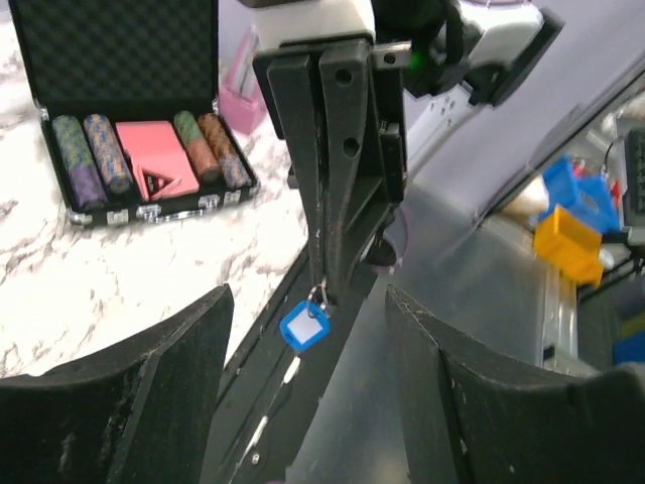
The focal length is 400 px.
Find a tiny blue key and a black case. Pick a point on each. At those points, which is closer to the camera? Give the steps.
Tiny blue key: at (305, 325), depth ≈ 21.9 cm
Black case: at (122, 59), depth ≈ 65.1 cm
Depths: 21.9 < 65.1
Answer: tiny blue key
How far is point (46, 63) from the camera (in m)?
0.593
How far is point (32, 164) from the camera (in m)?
0.601
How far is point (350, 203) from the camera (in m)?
0.224
